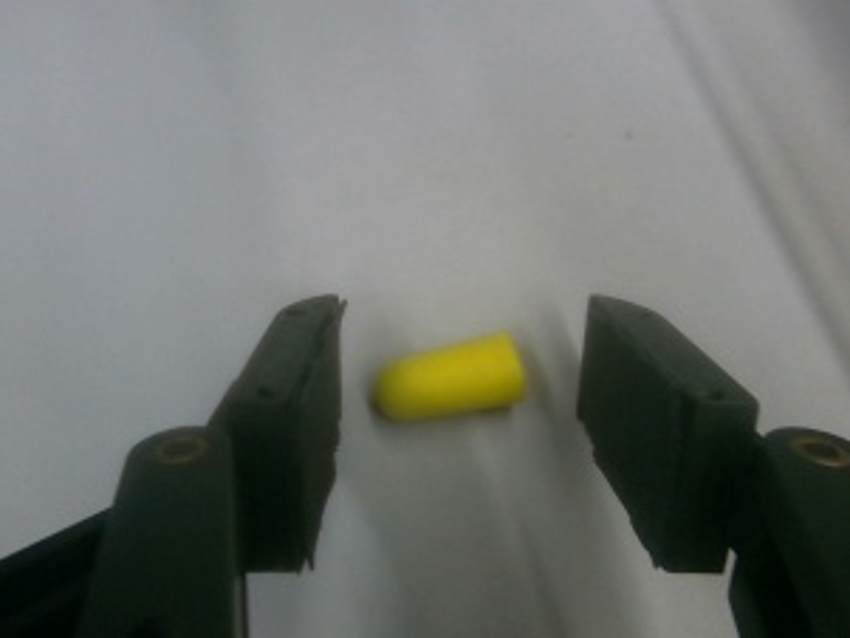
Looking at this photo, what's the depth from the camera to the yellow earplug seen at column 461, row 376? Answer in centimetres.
10.1 cm
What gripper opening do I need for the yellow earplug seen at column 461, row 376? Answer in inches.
0.4 in
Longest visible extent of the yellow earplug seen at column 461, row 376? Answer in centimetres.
2.5 cm
